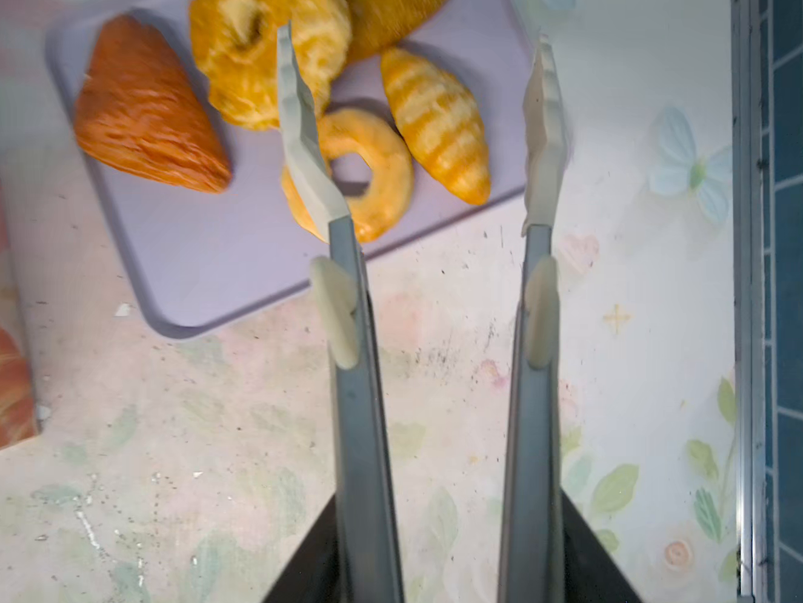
Q1. Which side border of the image, right or left, has less space between it and the brown flaky triangle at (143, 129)?
A1. Left.

Q2. Which side, left or right, should the arm veer to avoid clipping the tray at (216, 253)?
A2. Right.

Q3. To grab the brown flaky triangle, should the gripper head right or left in the camera's view?
A3. Left.

